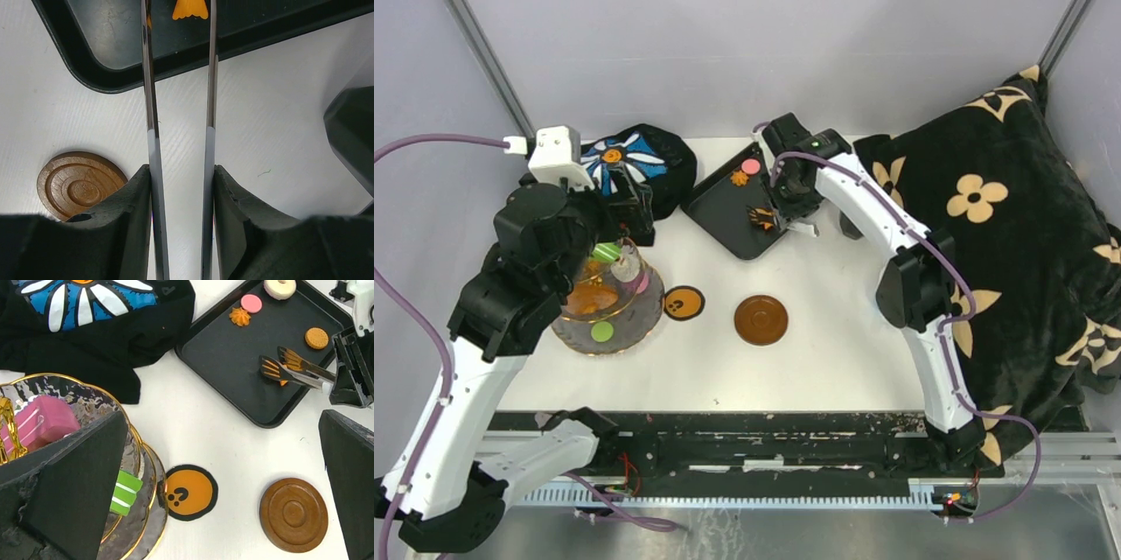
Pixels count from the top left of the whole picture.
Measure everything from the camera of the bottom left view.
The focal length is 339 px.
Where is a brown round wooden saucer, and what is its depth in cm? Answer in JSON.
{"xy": [293, 514], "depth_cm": 52.0}
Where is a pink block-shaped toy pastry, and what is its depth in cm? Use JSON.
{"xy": [42, 421], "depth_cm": 25.4}
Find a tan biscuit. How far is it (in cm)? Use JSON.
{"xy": [316, 337], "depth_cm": 68.6}
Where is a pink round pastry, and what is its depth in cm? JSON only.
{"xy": [250, 304], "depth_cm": 69.5}
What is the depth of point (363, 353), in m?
0.398
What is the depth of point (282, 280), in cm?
70.5
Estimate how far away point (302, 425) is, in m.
0.601
